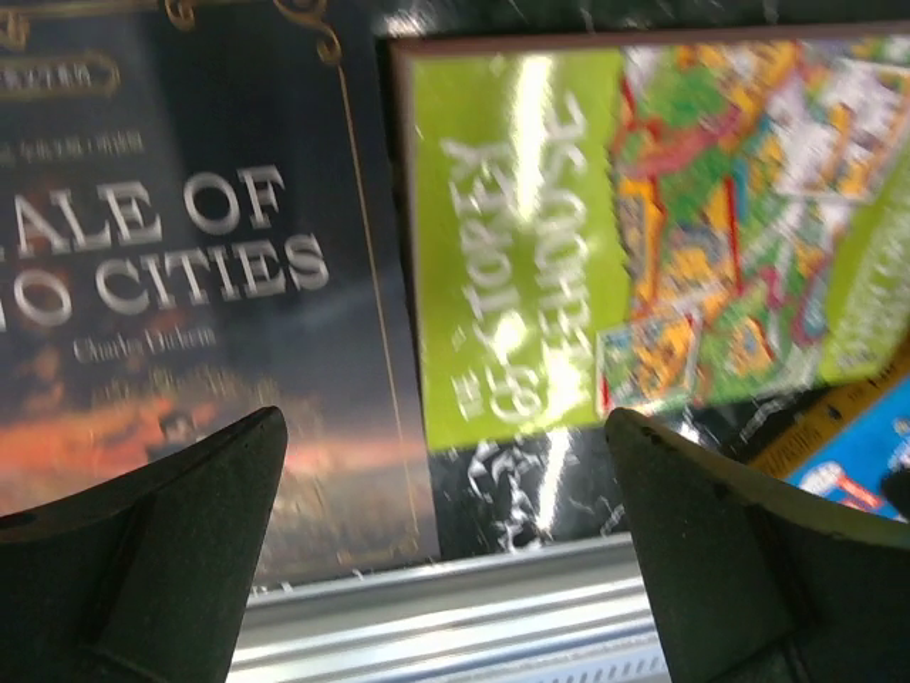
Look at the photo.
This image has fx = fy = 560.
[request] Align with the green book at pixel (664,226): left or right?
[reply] right
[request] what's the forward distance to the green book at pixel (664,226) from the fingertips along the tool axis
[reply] about 0.054 meters
